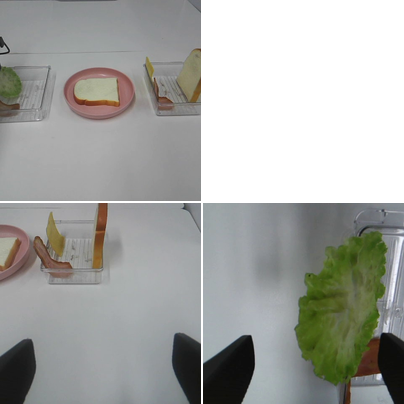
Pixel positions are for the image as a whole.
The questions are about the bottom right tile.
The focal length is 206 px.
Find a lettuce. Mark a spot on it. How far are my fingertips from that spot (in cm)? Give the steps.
Where the fingertips would meet: pixel (315, 348), depth ≈ 12.1 cm
Lettuce: pixel (344, 308), depth ≈ 14.7 cm
Ahead = object depth - fingertip depth = 14.7 - 12.1 = 2.6 cm
Right of the fingertips ≈ 2.0 cm
Down from the fingertips ≈ -2.2 cm
Straight-line distance = √(ahead² + right² + down²) = √(2.6² + 2.0² + (-2.2)²) = 3.9 cm
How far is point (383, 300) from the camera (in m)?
0.22
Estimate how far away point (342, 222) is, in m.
0.19
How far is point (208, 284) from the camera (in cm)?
19.6
